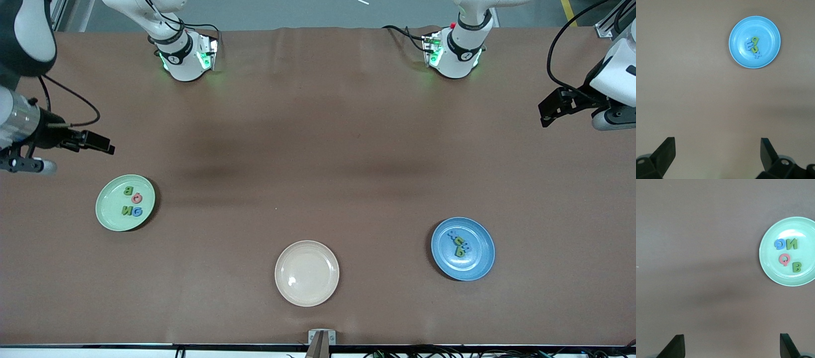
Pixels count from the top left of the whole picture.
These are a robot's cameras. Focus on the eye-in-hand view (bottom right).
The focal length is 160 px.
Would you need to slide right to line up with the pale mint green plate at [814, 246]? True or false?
true
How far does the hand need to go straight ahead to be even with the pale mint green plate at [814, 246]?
31.5 centimeters
